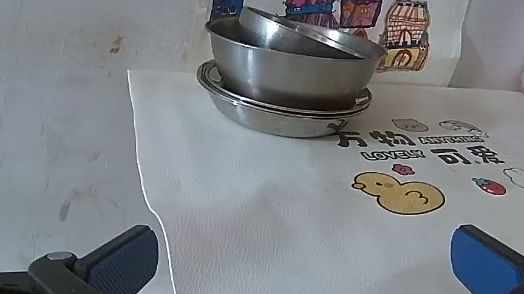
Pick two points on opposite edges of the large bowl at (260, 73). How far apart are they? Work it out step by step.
Actual size ≈ 13.4 cm
Opposite edges: (212, 50), (362, 90)
Size in the image = √((362 - 212)² + (90 - 50)²) = 155 px
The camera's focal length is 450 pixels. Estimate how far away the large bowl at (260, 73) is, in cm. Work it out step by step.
Distance from the camera = focal length × actual size / size in the image = 450 × 13.4 / 155 = 38.9 cm
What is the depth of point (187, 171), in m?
0.307
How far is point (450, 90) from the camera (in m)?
0.629
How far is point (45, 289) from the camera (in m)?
0.073
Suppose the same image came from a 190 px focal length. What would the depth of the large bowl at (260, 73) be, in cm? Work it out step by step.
Distance from the camera = focal length × actual size / size in the image = 190 × 13.4 / 155 = 16.4 cm
